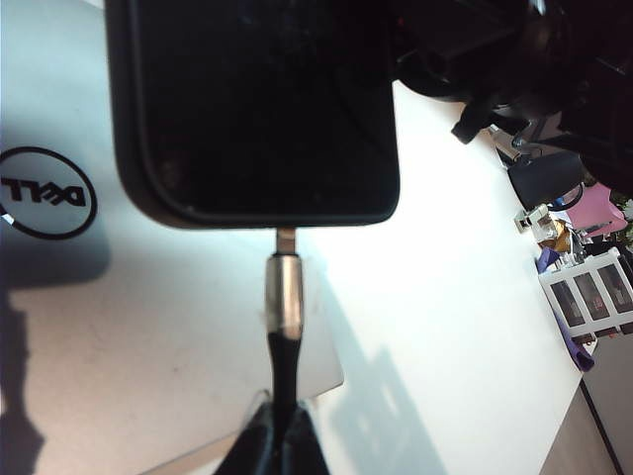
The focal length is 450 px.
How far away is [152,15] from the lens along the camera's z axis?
79mm

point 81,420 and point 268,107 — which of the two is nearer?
point 268,107

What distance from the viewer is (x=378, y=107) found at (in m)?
0.125

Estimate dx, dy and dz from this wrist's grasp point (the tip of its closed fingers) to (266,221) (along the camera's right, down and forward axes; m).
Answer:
(-0.003, -0.042, 0.000)

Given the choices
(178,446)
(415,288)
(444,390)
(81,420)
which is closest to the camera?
(81,420)

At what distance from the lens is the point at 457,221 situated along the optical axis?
0.705 m

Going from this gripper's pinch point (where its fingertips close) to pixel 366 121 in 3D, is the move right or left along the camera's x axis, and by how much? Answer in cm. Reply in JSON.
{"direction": "right", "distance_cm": 2.0}

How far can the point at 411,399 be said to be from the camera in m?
0.382

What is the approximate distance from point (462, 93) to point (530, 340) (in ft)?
2.301

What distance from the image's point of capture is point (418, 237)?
54.5 cm

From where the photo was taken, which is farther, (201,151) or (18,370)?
(18,370)

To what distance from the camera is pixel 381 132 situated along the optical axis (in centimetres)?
12.5

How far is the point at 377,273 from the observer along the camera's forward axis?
423mm

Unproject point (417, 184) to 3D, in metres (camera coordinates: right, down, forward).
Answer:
(0.129, -0.075, 0.621)

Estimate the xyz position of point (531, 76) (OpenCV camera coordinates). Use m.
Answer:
(0.083, -0.065, 0.181)

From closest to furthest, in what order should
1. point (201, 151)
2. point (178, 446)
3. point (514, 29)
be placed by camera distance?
1. point (201, 151)
2. point (514, 29)
3. point (178, 446)

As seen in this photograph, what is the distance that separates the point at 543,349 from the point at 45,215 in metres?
0.843

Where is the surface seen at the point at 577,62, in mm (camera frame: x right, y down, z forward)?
(113, -79, 202)

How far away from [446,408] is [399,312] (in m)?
0.099

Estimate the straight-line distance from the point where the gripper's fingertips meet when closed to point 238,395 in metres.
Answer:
0.131

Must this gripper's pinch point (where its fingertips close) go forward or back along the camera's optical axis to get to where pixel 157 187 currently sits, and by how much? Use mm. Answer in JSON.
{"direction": "back", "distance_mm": 17}

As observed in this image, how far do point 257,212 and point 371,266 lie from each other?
0.333m

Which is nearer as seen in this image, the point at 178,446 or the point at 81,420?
the point at 81,420

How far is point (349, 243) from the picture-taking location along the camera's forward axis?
0.403 meters

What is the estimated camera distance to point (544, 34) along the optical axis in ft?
0.567

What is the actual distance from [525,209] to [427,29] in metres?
1.225
